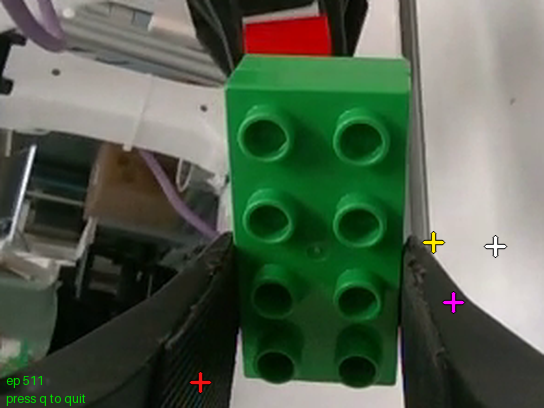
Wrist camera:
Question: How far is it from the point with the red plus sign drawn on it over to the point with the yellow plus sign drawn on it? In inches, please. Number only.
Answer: 19.5

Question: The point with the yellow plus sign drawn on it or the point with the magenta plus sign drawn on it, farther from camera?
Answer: point with the yellow plus sign drawn on it

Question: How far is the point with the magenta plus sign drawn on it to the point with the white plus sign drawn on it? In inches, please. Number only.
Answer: 16.5

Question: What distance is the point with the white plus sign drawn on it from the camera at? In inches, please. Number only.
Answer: 19.8

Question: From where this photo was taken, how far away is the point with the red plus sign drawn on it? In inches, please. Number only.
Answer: 4.2

